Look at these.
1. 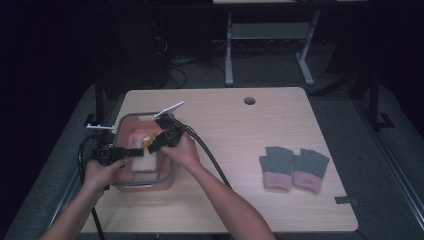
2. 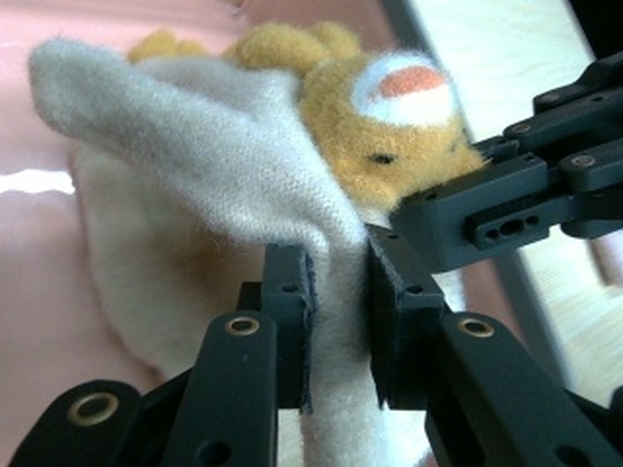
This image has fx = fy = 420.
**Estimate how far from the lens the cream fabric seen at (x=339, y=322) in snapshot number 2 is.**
92 mm

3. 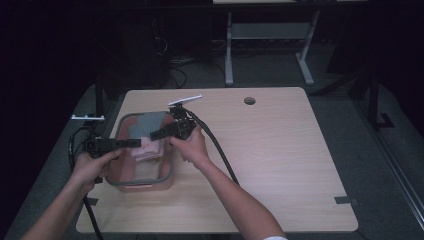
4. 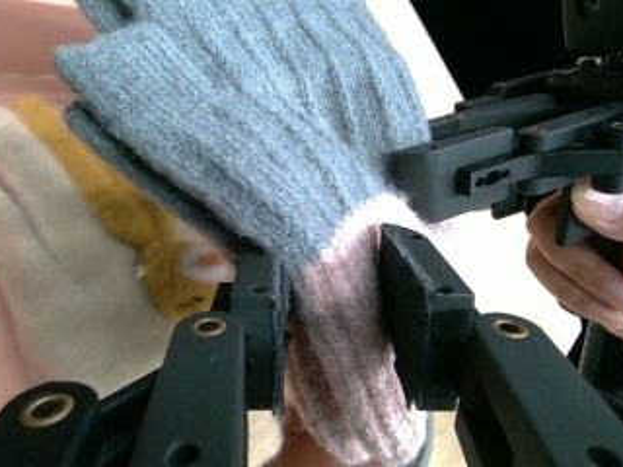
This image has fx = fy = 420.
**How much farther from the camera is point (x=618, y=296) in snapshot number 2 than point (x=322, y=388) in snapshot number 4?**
318 mm

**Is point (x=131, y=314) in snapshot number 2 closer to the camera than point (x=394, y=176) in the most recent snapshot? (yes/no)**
no

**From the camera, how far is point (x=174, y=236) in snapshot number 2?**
156 mm

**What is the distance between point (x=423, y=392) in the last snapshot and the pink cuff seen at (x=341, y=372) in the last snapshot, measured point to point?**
19 mm

